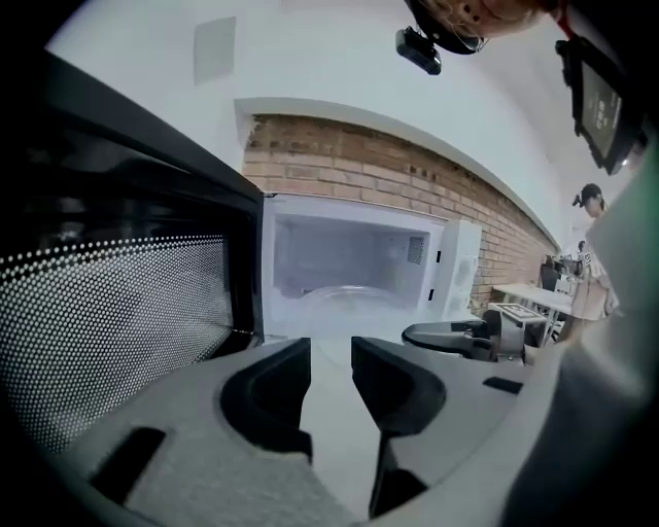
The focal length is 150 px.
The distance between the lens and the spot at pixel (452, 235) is 24.8 centimeters.
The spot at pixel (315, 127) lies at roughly 52.2 centimeters from the camera.
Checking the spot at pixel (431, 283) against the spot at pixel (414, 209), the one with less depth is the spot at pixel (431, 283).
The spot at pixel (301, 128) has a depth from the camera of 51.4 centimeters.
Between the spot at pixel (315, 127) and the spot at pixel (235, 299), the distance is 70.1 centimeters.
